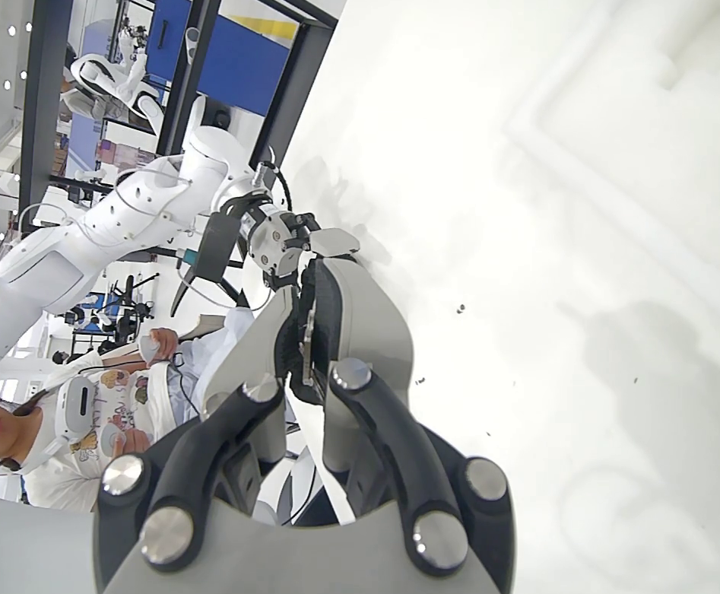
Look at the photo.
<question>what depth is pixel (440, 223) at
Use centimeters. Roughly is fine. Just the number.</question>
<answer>37</answer>
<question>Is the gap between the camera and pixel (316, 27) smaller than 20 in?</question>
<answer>No.</answer>
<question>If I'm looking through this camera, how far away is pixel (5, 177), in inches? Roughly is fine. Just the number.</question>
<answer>173</answer>
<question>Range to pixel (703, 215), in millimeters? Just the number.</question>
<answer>190</answer>
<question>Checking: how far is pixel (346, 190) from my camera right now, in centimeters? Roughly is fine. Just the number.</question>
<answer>49</answer>
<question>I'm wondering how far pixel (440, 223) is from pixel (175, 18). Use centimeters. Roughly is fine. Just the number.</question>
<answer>190</answer>
